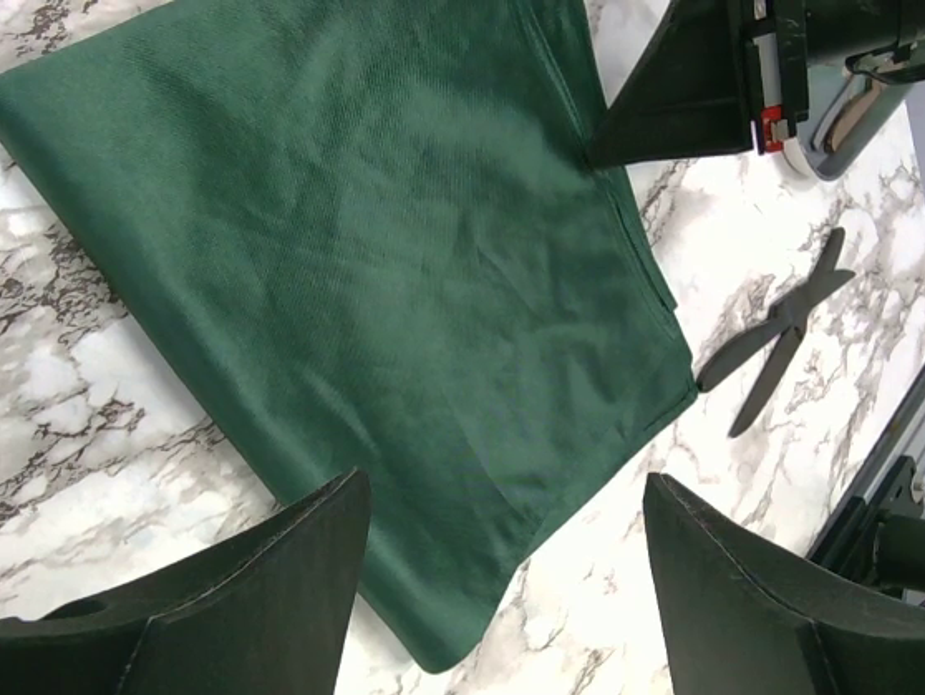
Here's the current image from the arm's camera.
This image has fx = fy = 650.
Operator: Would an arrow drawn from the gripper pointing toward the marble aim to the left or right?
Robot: Left.
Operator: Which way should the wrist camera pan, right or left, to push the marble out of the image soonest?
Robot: Right.
